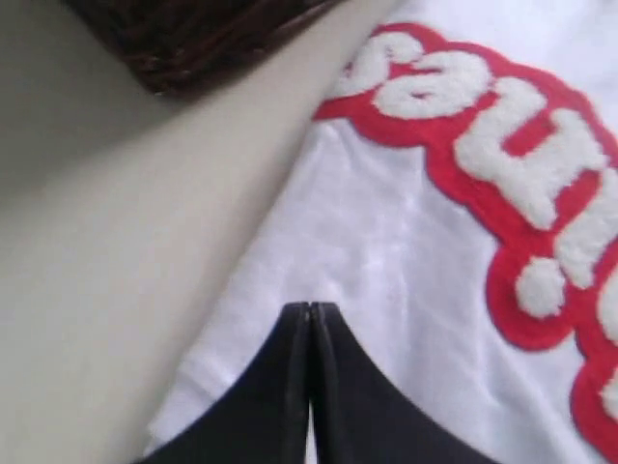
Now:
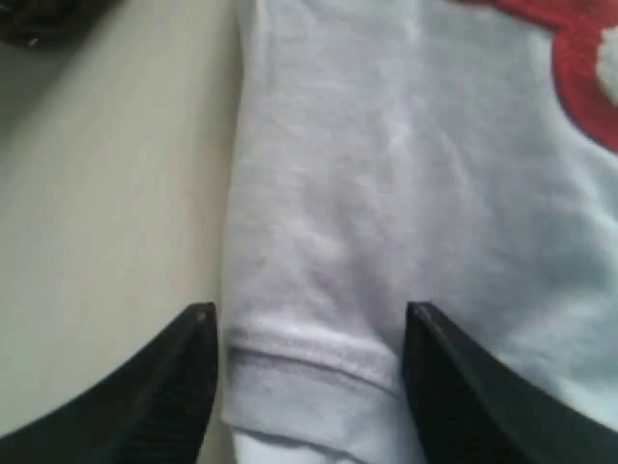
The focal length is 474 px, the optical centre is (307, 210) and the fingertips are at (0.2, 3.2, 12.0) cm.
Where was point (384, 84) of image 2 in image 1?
[375, 227]
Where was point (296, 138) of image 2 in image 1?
[300, 239]
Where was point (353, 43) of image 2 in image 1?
[367, 192]
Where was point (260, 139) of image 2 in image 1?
[277, 230]
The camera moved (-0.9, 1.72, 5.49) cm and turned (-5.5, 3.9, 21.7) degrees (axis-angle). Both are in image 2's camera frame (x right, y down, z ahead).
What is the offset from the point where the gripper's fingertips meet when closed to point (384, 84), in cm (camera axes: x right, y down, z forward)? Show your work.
Same point in image 1: (375, 227)
Lens distortion: small
Without the rotation = (375, 227) rotated by (5.5, -3.9, -21.7) degrees = (336, 162)
Disparity in y = 162 - 84 = 78 px
Pixels from centre = 162 - 210 = -48 px
Depth = (focal length · move down - pixels from centre · move ahead) / disparity = (474 · 1.72 - (-48) · 5.49) / 78 = (815.28 - (-263.52)) / 78 = 1078.8 / 78 = 13.8 cm
Right of the camera = (x - centre x) · depth / focal length = (384 - 307) · 13.8 / 474 = 2.2 cm
Down from the camera = (y - centre y) · depth / focal length = (84 - 210) · 13.8 / 474 = -3.7 cm
From the fingertips = (right, down, depth) - fingertips = (2.2, -3.7, 13.8) - (0.2, 3.2, 12.0) = (2.0, -6.9, 1.8) cm
Between the fingers? no
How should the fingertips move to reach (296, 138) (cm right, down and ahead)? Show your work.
Same point in image 1: (300, 239)
Lens distortion: small
Without the rotation = (300, 239) rotated by (5.5, -3.9, -21.7) degrees = (271, 201)
Disparity in y = 201 - 138 = 63 px
Pixels from centre = 201 - 210 = -9 px
Depth = (focal length · move down - pixels from centre · move ahead) / disparity = (474 · 1.72 - (-9) · 5.49) / 63 = (815.28 - (-49.41)) / 63 = 864.69 / 63 = 13.7 cm
Right of the camera = (x - centre x) · depth / focal length = (296 - 307) · 13.7 / 474 = -0.3 cm
Down from the camera = (y - centre y) · depth / focal length = (138 - 210) · 13.7 / 474 = -2.1 cm
From the fingertips = (right, down, depth) - fingertips = (-0.3, -2.1, 13.7) - (0.2, 3.2, 12.0) = (-0.5, -5.3, 1.7) cm
Between the fingers? no
